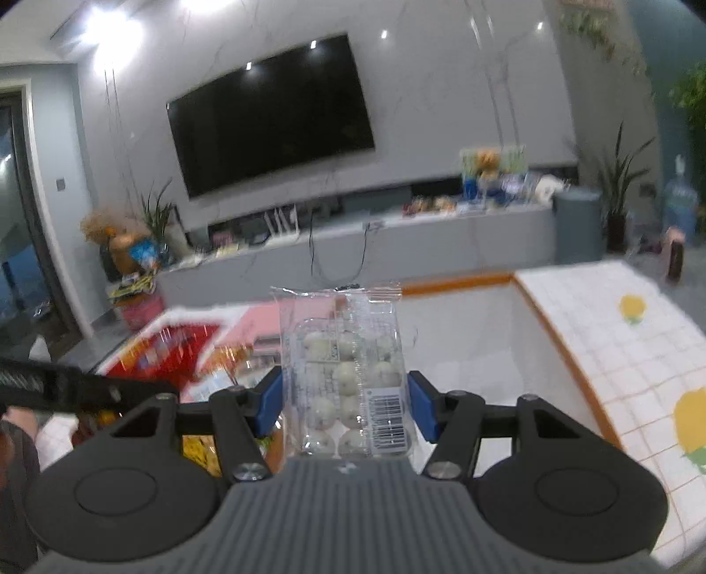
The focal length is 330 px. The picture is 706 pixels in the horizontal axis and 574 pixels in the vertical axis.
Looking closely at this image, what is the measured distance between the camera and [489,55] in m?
1.297

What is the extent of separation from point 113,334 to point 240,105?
1827 mm

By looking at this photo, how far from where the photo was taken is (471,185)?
162.0 cm

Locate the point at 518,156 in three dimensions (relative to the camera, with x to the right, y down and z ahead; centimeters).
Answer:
(91.6, -77.1, 150.2)

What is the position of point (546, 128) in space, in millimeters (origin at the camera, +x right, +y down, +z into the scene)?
(1090, -941, 1413)

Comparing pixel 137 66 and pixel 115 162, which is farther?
pixel 115 162

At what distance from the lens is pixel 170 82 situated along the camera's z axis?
5.209ft

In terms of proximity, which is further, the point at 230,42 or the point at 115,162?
the point at 115,162

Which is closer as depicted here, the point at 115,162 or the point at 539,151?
the point at 539,151

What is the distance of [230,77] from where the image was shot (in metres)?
1.482

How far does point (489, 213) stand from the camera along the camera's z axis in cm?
145.1

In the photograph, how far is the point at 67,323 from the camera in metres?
2.013

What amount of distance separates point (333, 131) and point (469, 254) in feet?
3.058

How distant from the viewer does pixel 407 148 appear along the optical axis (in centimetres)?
161.8

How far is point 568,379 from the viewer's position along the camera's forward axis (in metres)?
0.208

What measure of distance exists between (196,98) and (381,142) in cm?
113.8

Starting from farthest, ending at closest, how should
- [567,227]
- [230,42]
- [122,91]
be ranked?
[122,91]
[230,42]
[567,227]

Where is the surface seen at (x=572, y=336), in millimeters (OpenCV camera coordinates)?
(315, 53, 390)

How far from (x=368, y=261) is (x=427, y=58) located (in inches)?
45.42

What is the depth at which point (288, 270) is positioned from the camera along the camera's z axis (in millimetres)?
1762

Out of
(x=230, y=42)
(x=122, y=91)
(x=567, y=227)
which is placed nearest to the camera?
(x=567, y=227)

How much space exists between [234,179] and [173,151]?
0.562 meters

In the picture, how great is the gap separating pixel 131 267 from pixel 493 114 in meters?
2.515
